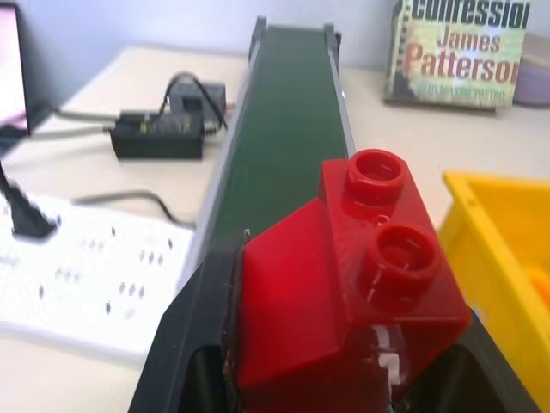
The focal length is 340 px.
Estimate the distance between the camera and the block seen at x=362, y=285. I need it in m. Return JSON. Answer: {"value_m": 0.059}
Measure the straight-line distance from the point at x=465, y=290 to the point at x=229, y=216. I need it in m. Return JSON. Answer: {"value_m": 0.144}
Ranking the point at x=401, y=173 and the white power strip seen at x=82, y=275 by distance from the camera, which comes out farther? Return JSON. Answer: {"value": "white power strip seen at x=82, y=275"}
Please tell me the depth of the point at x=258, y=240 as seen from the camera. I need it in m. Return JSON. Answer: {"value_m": 0.085}
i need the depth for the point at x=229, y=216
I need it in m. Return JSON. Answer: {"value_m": 0.185}
